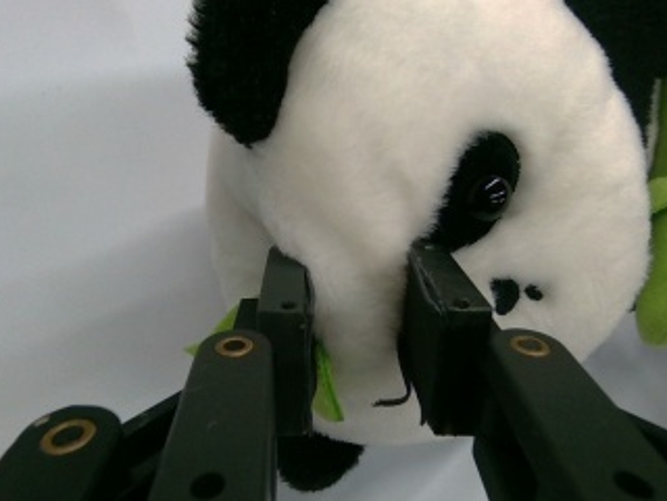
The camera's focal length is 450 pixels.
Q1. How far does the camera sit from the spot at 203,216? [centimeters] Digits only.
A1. 17.4

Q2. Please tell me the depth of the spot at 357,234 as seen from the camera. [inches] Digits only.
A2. 3.5

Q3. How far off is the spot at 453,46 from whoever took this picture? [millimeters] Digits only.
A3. 95

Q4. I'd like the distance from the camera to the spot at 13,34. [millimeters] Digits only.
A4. 175

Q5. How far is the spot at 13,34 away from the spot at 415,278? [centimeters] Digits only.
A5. 19.2

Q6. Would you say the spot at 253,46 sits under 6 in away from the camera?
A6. yes

